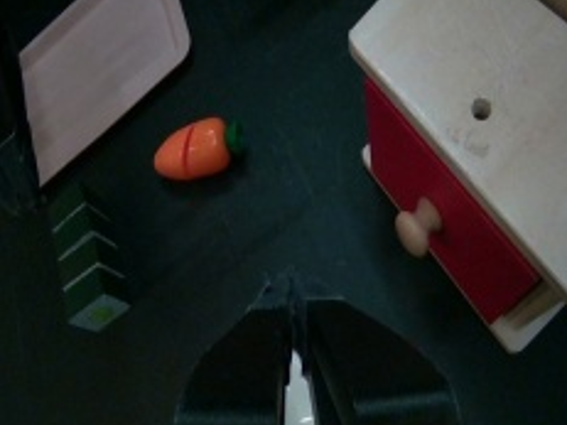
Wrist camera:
Q1. Camera-wise, the orange carrot or the drawer, which is closer?
A1. the drawer

Q2. Length of the orange carrot (longest side)? (in centimetres)
A2. 8 cm

Q3. Distance between the orange carrot @ (195, 148) and the drawer @ (487, 104) please
(in centimetres)
A3. 23 cm

